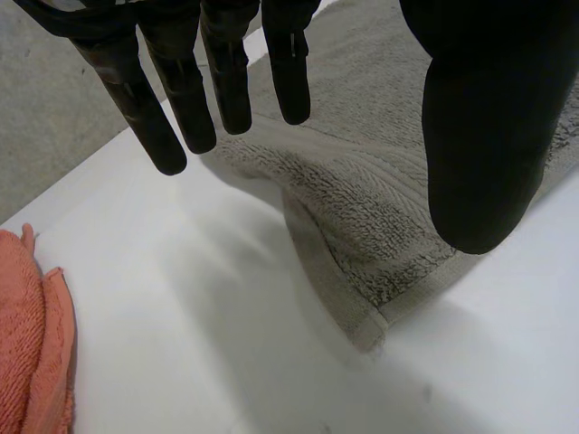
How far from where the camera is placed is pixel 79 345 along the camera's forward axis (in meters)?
0.241

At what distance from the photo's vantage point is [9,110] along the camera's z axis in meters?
0.489

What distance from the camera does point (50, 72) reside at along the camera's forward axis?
0.501 meters

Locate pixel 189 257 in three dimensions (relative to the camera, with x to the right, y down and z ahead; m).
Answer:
(-0.077, 0.028, 0.270)

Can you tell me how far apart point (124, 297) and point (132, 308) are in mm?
15

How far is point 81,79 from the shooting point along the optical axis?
524 mm

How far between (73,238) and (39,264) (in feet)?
0.128

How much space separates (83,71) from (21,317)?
412 mm

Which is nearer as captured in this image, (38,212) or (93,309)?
(93,309)

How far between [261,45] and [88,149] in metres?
0.321

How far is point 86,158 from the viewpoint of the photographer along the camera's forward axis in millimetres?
560

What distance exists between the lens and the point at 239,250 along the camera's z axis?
25.9cm

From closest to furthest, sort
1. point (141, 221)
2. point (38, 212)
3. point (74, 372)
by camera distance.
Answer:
point (74, 372) < point (141, 221) < point (38, 212)

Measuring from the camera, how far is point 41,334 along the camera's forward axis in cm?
25.1

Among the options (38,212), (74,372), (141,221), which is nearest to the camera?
(74,372)

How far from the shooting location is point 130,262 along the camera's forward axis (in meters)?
0.288

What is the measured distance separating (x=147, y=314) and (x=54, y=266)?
0.492 feet

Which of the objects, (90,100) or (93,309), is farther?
(90,100)

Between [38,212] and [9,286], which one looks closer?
[9,286]

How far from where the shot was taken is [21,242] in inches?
14.51

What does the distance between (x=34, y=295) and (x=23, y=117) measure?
1.158ft

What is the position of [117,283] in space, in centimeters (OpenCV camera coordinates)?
(-13.4, 4.9, 27.4)

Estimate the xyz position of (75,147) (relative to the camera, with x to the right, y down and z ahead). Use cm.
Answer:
(-33.4, -11.2, 54.8)
